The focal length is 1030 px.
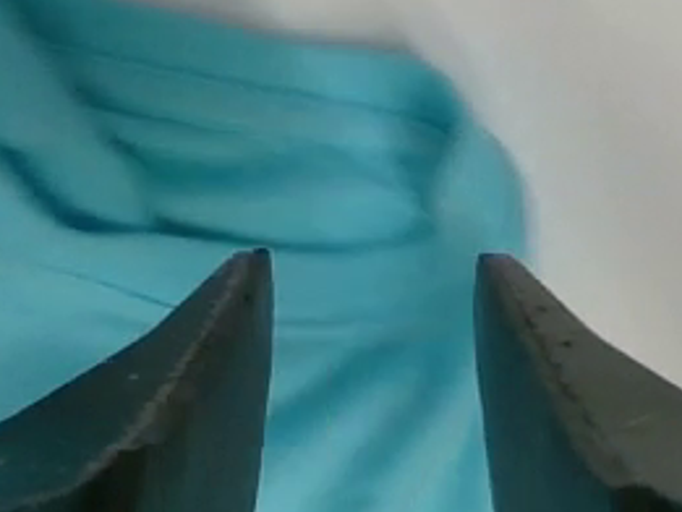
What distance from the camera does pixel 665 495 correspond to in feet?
0.213

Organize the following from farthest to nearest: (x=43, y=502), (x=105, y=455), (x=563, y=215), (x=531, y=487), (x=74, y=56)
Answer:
1. (x=563, y=215)
2. (x=74, y=56)
3. (x=531, y=487)
4. (x=105, y=455)
5. (x=43, y=502)

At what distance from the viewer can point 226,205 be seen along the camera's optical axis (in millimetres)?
214

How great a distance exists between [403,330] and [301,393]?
2.7 cm

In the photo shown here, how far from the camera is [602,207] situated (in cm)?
22.7

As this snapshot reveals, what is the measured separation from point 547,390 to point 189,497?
0.110ft

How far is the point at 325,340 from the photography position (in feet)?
0.757

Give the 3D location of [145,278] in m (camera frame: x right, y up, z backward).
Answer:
(-0.041, -0.004, -0.218)

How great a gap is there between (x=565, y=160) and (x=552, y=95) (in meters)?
0.015

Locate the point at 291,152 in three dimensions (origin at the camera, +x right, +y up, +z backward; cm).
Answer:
(-1.0, 2.2, -21.1)

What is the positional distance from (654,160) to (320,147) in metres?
0.074

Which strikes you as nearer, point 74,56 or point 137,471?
point 137,471

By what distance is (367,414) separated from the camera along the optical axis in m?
0.240

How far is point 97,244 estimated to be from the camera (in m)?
0.213

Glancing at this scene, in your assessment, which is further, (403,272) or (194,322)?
(403,272)

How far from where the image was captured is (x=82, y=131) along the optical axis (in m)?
0.207

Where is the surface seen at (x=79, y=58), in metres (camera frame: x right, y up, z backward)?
(-0.052, 0.039, -0.201)

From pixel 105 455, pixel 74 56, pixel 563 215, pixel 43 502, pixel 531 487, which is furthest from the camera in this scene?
pixel 563 215

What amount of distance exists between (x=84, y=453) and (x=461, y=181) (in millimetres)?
143

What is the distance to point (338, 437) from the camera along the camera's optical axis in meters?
0.240

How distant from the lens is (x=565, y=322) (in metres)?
0.115

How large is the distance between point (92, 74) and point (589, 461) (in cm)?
15.0

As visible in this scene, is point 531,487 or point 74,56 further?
point 74,56
